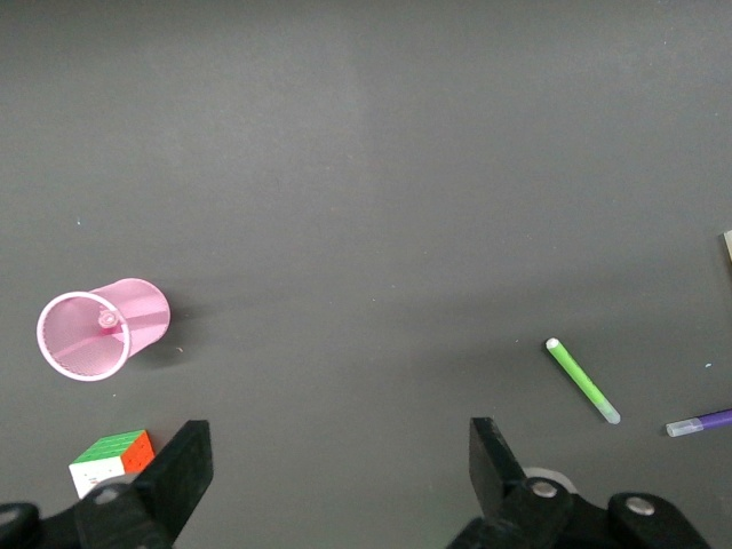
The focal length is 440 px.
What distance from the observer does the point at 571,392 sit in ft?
1.739

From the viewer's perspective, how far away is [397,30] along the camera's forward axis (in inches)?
18.06

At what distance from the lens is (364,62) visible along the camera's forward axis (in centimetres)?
46.5

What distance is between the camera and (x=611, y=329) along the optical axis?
1.691 ft

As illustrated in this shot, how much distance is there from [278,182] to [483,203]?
0.746 ft

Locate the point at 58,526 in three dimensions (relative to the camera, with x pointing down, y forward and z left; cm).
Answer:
(5.7, 10.2, 7.2)

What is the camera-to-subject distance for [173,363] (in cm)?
52.9

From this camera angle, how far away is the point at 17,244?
0.504 m

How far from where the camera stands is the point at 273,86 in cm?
47.0

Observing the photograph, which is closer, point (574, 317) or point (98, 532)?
point (98, 532)

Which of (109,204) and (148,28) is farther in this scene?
(109,204)

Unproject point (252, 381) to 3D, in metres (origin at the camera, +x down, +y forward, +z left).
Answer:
(0.123, 0.533, 0.141)

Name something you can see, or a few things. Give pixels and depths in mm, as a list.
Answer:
- colour cube [112, 458]: 484 mm

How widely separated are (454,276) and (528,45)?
25.6cm

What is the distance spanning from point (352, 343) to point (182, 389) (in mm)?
216

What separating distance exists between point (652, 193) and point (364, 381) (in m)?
0.389

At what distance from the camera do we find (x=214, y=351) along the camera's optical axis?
0.526m

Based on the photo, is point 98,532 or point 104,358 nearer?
point 98,532
